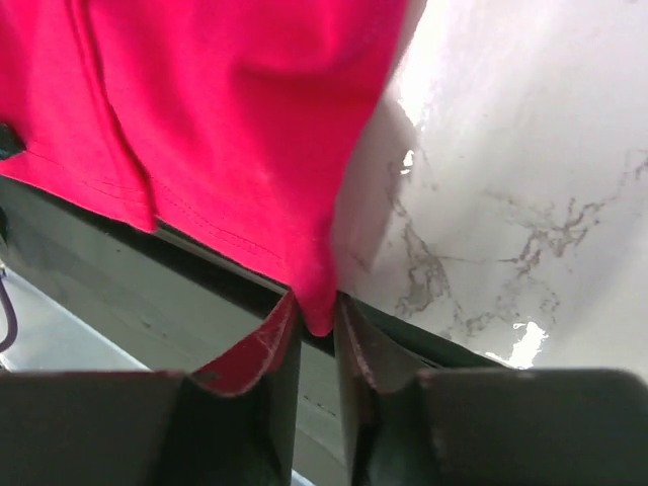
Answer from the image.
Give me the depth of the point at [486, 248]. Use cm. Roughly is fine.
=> About 10 cm.
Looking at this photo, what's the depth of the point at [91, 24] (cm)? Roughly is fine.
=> 12 cm from the camera.
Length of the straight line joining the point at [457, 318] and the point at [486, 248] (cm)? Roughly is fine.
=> Roughly 3 cm.
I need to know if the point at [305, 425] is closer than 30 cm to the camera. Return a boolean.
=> True
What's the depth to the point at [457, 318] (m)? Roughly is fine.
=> Close to 0.12 m.
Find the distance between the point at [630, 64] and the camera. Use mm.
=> Somewhere near 68 mm.
